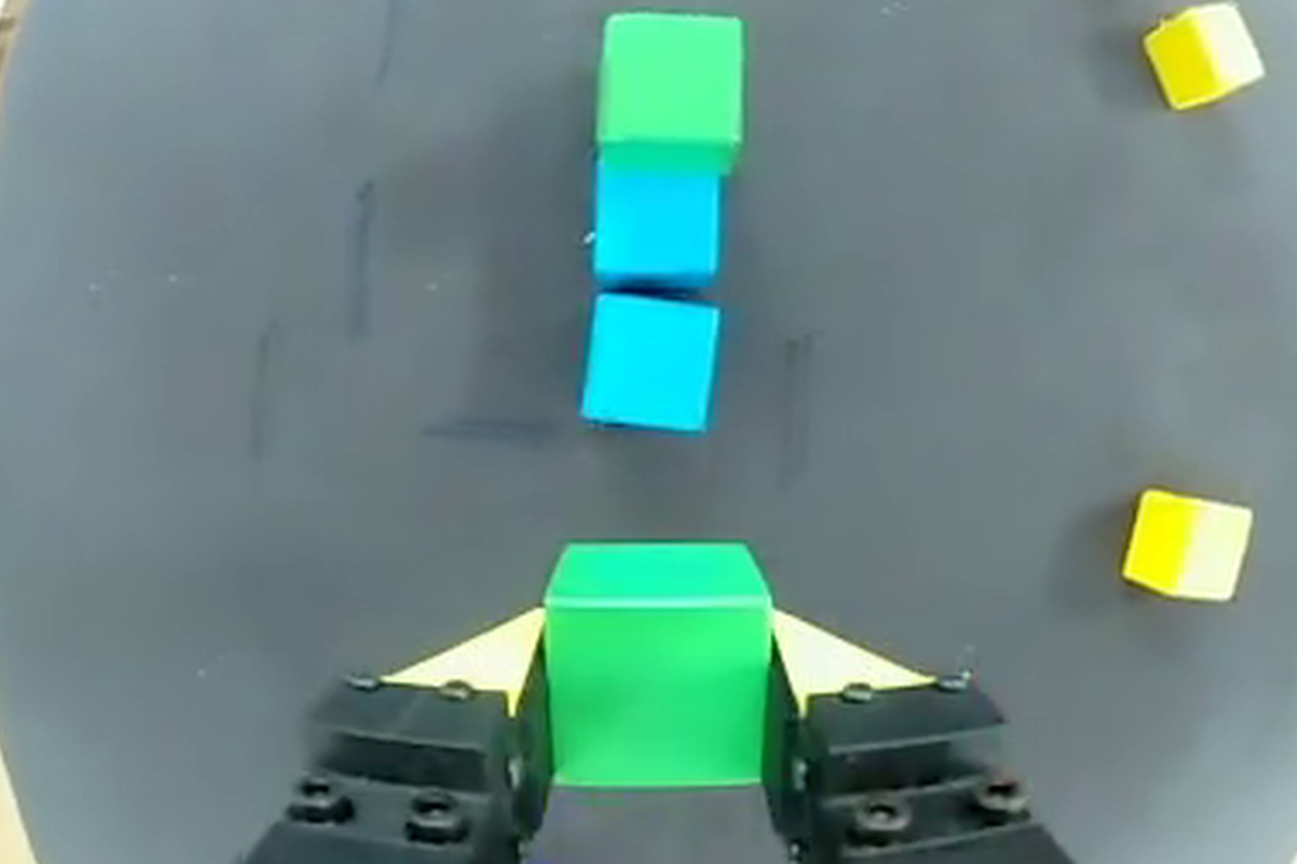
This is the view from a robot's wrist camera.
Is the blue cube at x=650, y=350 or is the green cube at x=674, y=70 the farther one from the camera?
Between the blue cube at x=650, y=350 and the green cube at x=674, y=70, the object deeper in the scene is the blue cube.
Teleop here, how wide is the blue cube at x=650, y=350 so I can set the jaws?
The estimated width of the blue cube at x=650, y=350 is 3cm.
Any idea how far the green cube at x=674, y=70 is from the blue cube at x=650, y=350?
The blue cube at x=650, y=350 lies at a distance from the green cube at x=674, y=70 of about 7cm.
